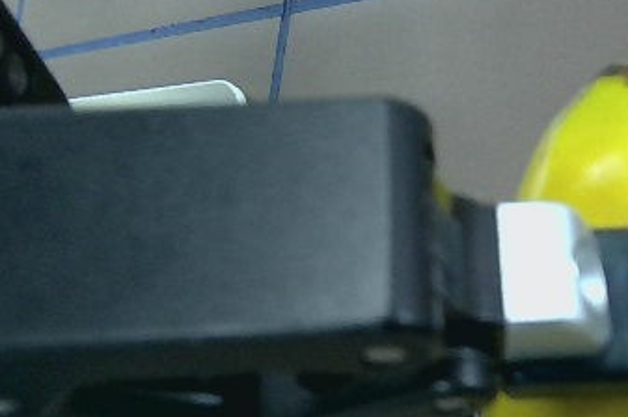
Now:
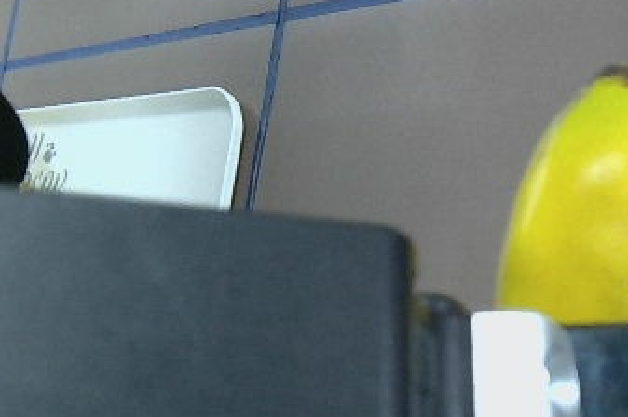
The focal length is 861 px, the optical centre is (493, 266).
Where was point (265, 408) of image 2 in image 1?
moved
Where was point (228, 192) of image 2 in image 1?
hidden
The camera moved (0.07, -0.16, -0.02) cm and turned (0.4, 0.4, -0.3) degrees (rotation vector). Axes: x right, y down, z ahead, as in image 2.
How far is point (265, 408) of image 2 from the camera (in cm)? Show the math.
In image 1: it moved, so can't triangulate
Estimated depth ≈ 9.2 cm
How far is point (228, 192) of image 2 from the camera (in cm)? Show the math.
In image 1: hidden, so can't triangulate
Estimated depth ≈ 60.9 cm
